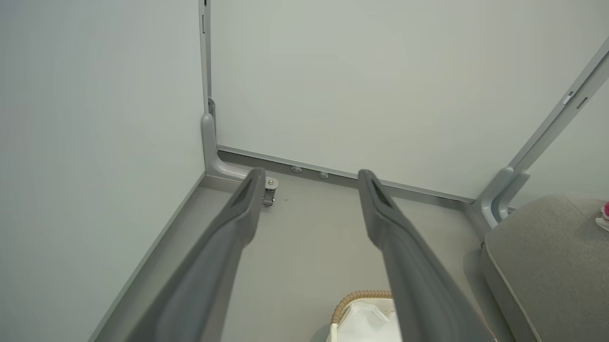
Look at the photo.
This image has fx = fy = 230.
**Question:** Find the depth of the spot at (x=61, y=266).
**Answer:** Roughly 23.6 cm.

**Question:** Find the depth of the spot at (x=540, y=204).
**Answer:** Roughly 47.6 cm.

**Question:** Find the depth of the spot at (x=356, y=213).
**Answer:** Roughly 70.2 cm.

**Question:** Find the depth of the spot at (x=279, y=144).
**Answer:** Roughly 69.4 cm.

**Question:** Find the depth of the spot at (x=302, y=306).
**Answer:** Roughly 47.0 cm.

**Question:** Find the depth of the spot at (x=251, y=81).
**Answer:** Roughly 58.6 cm.

